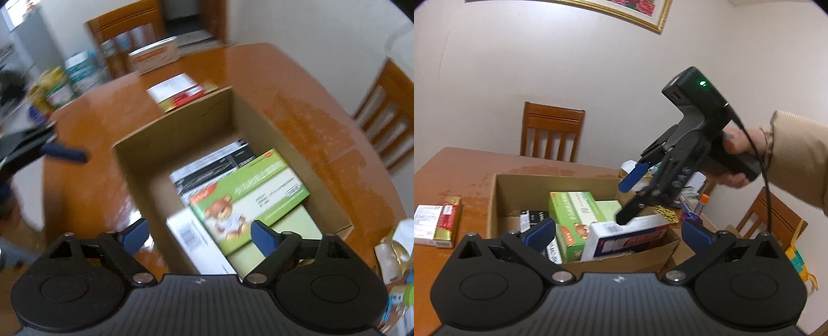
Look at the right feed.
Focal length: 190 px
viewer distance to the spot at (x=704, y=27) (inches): 43.6
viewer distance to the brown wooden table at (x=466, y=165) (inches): 17.6
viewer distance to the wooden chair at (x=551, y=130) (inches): 43.8
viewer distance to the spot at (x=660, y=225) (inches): 11.2
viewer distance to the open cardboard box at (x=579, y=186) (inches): 16.4
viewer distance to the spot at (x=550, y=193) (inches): 15.1
